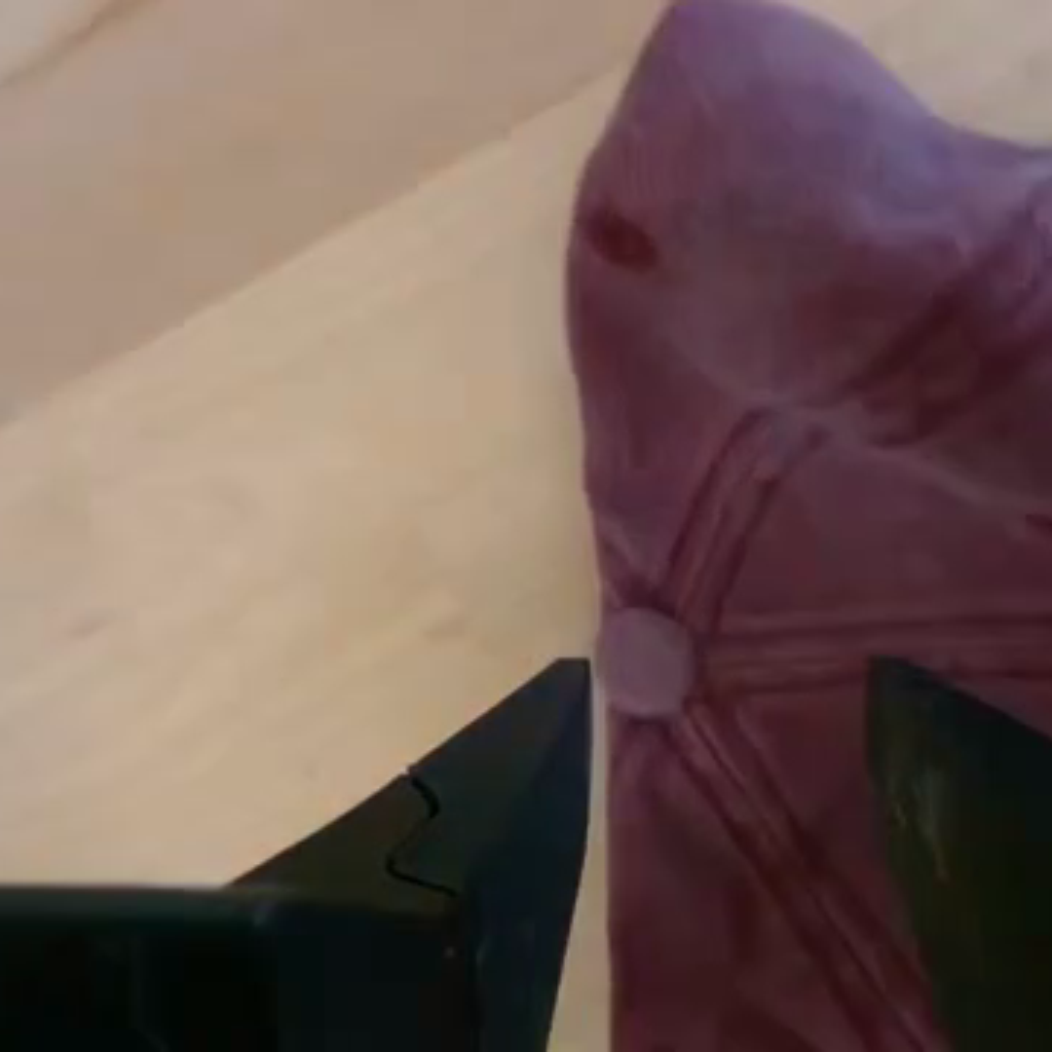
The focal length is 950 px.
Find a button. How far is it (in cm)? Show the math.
Position in the image: (644, 658)
Edges: (645, 609), (645, 717)
Apparent size = 717 - 609 = 108 px
Physical size ≈ 1.8 cm
Depth = focal length × physical size / apparent size = 950 × 1.8 / 108 = 15.8 cm
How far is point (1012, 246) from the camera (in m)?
0.097
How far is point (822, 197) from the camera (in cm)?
10.0
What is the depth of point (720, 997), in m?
0.159
